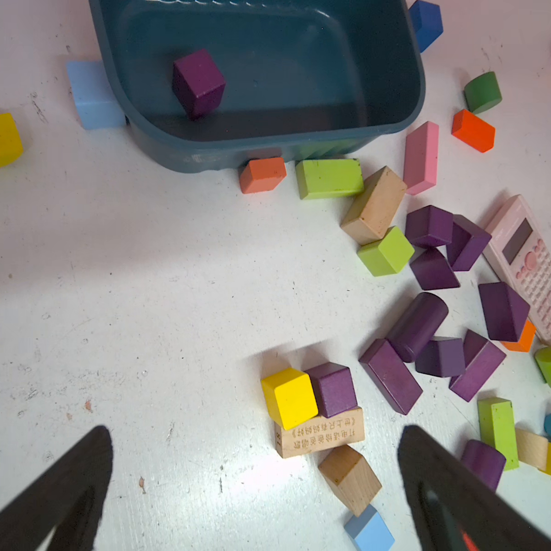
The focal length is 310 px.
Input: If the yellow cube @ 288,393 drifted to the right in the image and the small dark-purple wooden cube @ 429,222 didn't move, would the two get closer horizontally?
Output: yes
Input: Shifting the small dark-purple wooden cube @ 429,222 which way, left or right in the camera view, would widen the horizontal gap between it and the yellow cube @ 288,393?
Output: right
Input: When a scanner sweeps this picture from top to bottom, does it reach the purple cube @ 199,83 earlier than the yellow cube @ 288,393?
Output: yes
